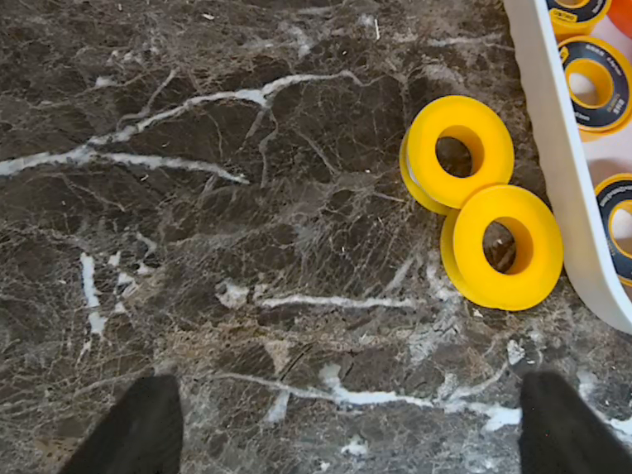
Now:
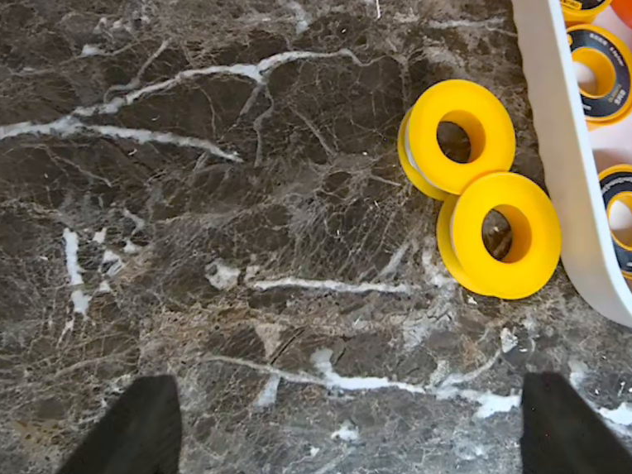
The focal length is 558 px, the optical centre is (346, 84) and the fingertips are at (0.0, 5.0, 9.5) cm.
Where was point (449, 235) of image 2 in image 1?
[452, 248]
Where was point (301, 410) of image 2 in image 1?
[311, 425]
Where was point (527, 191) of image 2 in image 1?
[527, 203]
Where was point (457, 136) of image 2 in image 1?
[457, 151]
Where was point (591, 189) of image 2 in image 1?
[587, 199]
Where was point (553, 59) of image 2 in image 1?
[546, 72]
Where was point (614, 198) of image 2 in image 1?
[616, 207]
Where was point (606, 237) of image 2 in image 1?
[603, 246]
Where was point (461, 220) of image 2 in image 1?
[462, 233]
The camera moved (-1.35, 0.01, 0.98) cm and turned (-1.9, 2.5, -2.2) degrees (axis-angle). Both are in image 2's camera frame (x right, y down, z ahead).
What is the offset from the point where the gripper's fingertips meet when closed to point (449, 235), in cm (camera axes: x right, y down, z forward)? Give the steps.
Match in image 1: (452, 248)
Lens distortion: small
Corrected for the turn = (452, 248) rotated by (1.9, -2.5, 2.2) degrees = (420, 230)
Disparity in x = 420 - 449 = -29 px
Pixels from centre = 420 - 346 = 74 px
Depth = (focal length * move right - pixels from centre * move ahead) / disparity = (558 * (-1.35) - 74 * 0.98) / (-29) = (-753.3 - 72.52) / (-29) = -825.82 / (-29) = 28.5 cm
Right of the camera ~ 5.3 cm
Down from the camera ~ 7.2 cm
From the fingertips = (right, down, depth) - fingertips = (5.3, 7.2, 28.5) - (0.0, 5.0, 9.5) = (5.3, 2.2, 19.0) cm
Is that point where the fingertips would close? no
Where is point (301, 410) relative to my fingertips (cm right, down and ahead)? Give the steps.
Match in image 1: (311, 425)
Lens distortion: small
Corrected for the turn = (311, 425) rotated by (1.9, -2.5, 2.2) degrees = (275, 399)
Disparity in x = 275 - 301 = -26 px
Pixels from centre = 275 - 346 = -71 px
Depth = (focal length * move right - pixels from centre * move ahead) / disparity = (558 * (-1.35) - (-71) * 0.98) / (-26) = (-753.3 - (-69.58)) / (-26) = -683.72 / (-26) = 26.3 cm
Right of the camera ~ -2.1 cm
Down from the camera ~ 14.4 cm
From the fingertips = (right, down, depth) - fingertips = (-2.1, 14.4, 26.3) - (0.0, 5.0, 9.5) = (-2.1, 9.4, 16.8) cm
Is that point where the fingertips would close? no
